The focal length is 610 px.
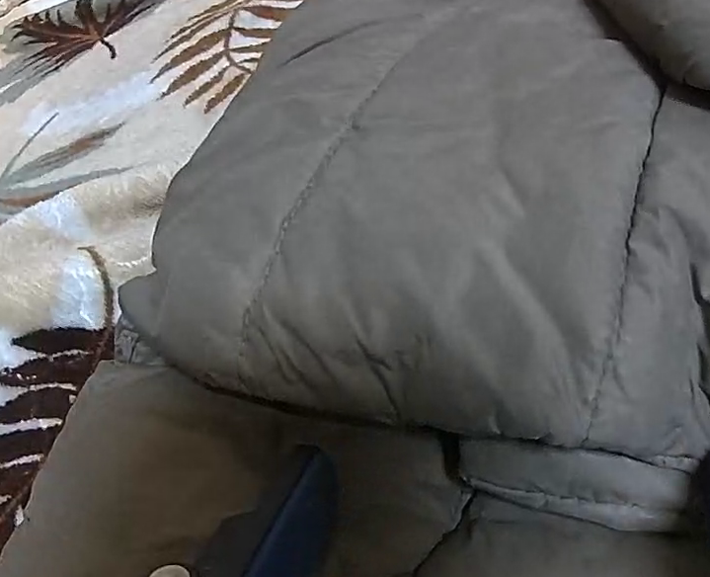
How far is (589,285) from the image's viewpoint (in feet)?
0.340

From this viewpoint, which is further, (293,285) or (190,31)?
(190,31)

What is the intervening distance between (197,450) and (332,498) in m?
0.035

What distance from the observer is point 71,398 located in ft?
0.587

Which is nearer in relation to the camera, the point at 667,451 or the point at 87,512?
the point at 667,451

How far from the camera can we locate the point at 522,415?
0.336 ft

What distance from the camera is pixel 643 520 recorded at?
10.1cm

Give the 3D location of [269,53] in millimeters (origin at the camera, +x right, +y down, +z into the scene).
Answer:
(-31, -75, 188)

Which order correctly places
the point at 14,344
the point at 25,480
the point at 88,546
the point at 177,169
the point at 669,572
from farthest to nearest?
the point at 177,169 > the point at 14,344 > the point at 25,480 > the point at 88,546 > the point at 669,572

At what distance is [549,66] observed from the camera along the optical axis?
0.139 m

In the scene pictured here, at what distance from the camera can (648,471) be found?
0.099 m

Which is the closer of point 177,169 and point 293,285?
point 293,285

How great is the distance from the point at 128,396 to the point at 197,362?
0.022m

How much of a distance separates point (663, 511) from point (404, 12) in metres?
0.156

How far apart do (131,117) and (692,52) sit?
27.5 centimetres

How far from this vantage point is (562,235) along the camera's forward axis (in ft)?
0.359

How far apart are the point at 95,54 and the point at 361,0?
260 mm

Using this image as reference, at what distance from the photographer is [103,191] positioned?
0.718 ft

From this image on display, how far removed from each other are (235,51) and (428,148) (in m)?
0.241

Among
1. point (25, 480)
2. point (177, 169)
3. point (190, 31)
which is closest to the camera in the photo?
point (25, 480)

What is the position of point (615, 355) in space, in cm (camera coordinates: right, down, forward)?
(4.5, 1.2, 9.8)

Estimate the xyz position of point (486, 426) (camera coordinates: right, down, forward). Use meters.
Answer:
(0.024, 0.025, 0.108)

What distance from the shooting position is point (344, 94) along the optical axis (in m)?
0.153
